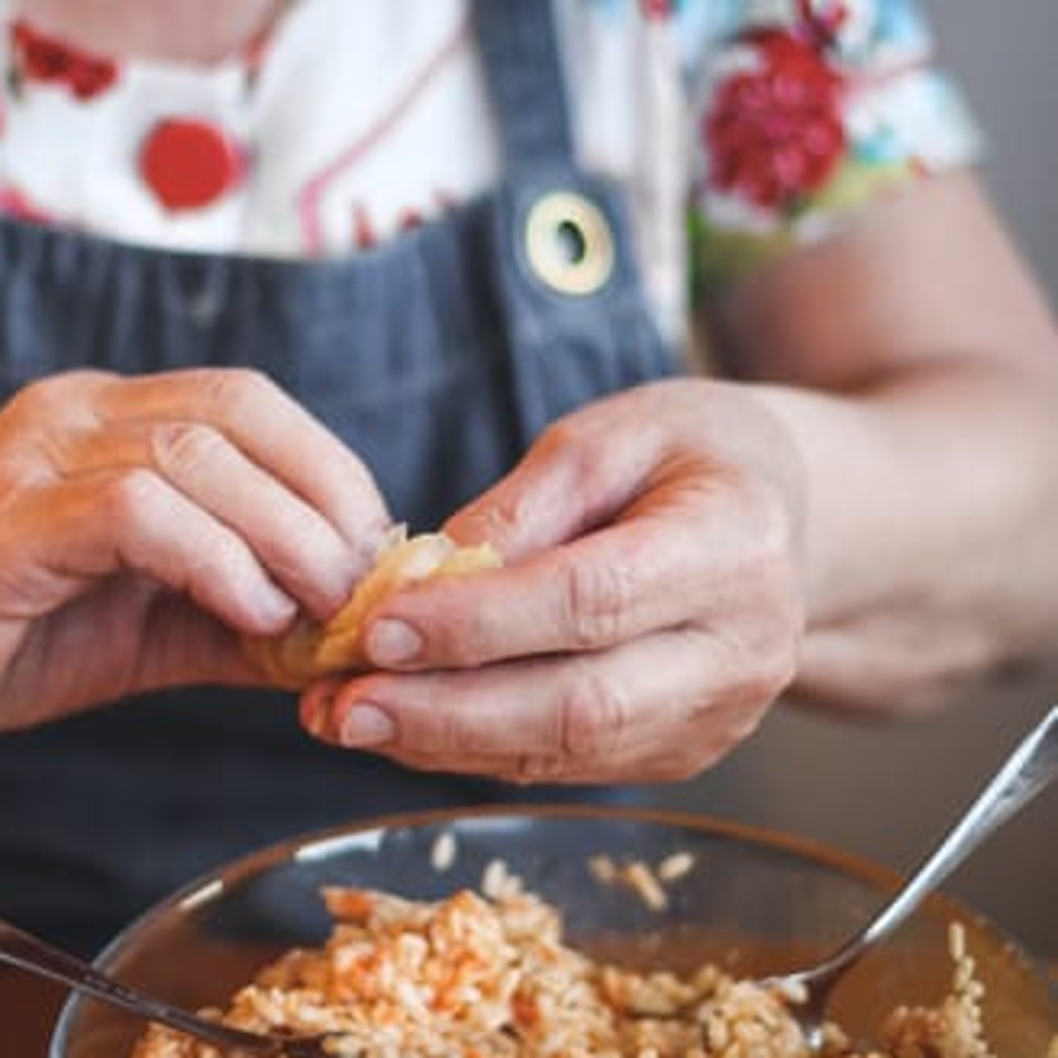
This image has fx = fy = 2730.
Tell me how far into the scene the metal grommet on apron at (569, 243) sits, measured from the camera. Round it.
Answer:
90 centimetres
How far is it from the metal grommet on apron at (569, 243) over to the spoon handle at (49, 962)? Round it.
Answer:
35 centimetres
Tell me how far into the scene pixel (243, 430) sits, measured from the camera. Round it.
Answer:
70 centimetres
What depth would a depth sensor at the camera report for the spoon handle at (49, 962)? Round it.
Answer:
65 centimetres
Quick one: depth of pixel (327, 601)? Round it.
Answer:
69 centimetres
